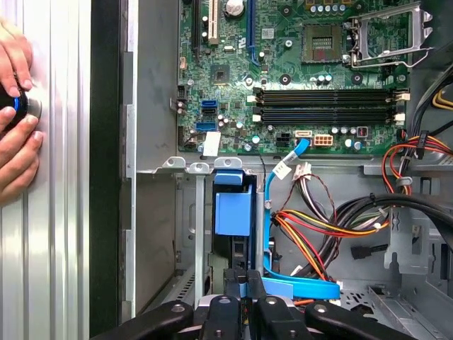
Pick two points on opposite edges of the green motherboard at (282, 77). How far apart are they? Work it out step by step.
Actual size ≈ 24.4 cm
Edges: (178, 77), (408, 77)
Size in pixels = 408 − 178 = 230 px
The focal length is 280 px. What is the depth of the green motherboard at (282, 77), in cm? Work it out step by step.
Depth = focal length × actual size ÷ size in pixels = 280 × 24.4 ÷ 230 = 29.7 cm
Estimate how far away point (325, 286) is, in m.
0.20
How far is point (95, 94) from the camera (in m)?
0.17
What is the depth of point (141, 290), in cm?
22.3
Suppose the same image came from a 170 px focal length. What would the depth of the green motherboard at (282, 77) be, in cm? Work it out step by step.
Depth = focal length × actual size ÷ size in pixels = 170 × 24.4 ÷ 230 = 18.0 cm
